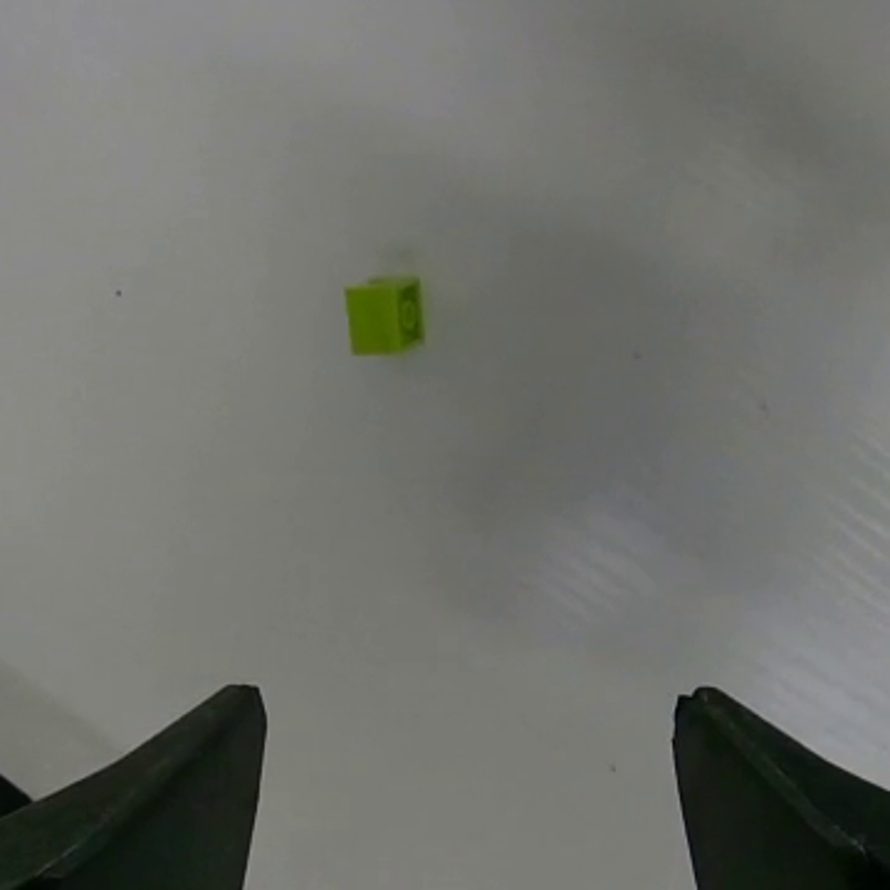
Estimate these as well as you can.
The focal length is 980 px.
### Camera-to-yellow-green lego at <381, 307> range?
226 millimeters

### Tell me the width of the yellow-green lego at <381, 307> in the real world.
18 millimeters

